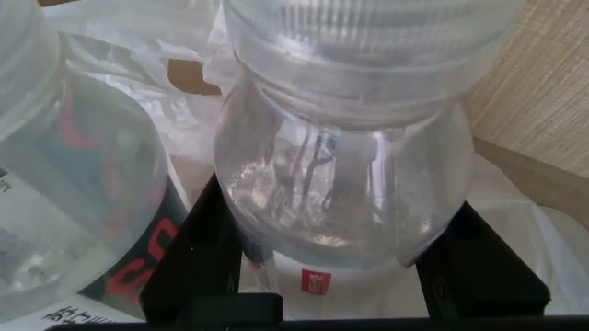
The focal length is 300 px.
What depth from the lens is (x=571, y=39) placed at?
0.181 metres

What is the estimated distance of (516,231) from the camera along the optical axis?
0.791 ft

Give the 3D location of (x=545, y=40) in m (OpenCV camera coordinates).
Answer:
(0.156, -0.076, 0.186)

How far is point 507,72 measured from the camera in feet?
0.681

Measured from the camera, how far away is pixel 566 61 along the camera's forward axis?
18.9 cm

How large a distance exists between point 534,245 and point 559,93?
0.384 feet

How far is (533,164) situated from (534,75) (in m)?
0.090

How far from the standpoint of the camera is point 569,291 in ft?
0.707

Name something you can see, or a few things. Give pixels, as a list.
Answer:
- bottle [350,184]

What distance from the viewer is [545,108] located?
21.6cm

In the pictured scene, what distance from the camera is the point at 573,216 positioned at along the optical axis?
0.247 m

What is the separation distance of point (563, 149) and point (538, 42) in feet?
0.323

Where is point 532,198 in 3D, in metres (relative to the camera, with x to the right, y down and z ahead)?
(0.204, 0.029, 0.256)

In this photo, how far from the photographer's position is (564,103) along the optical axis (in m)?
0.208

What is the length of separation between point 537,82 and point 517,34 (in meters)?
0.038
